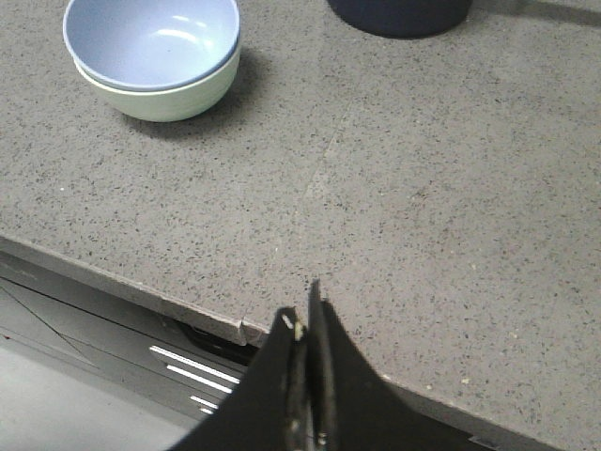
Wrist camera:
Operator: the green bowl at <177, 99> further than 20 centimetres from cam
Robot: yes
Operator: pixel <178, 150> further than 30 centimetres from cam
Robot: yes
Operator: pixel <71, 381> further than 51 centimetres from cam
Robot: yes
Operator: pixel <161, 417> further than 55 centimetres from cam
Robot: yes
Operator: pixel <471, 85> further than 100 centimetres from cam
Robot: no
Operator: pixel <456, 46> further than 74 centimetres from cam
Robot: no
